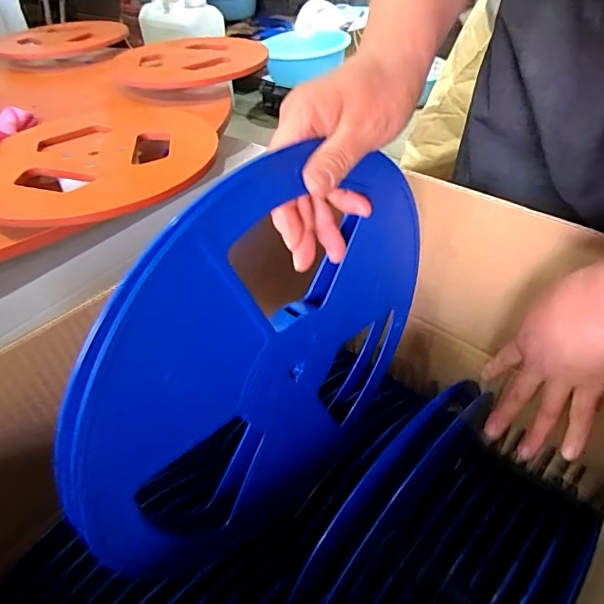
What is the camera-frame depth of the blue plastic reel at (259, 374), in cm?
34.2
